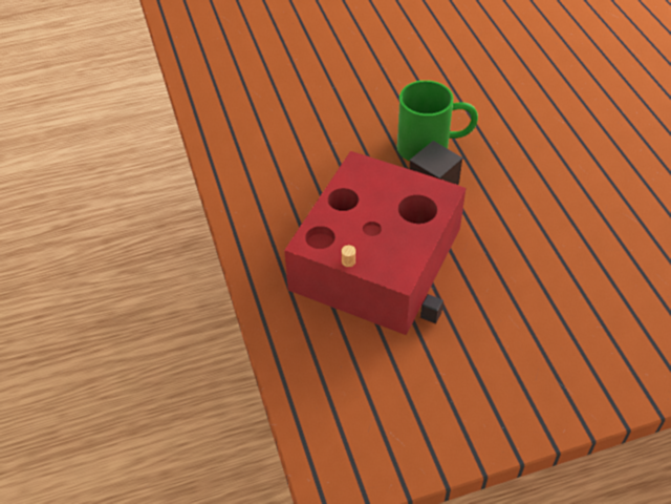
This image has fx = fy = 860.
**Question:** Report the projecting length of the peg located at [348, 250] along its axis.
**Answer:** 2 cm

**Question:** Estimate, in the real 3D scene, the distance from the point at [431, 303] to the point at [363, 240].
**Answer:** 11 cm

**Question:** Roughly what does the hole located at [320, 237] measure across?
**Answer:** 4 cm

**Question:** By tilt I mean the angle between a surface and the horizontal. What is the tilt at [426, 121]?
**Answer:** 89 degrees

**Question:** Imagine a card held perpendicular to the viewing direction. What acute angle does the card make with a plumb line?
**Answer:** 51 degrees

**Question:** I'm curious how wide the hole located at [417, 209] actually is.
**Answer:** 5 cm

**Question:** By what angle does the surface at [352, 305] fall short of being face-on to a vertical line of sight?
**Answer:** 90 degrees

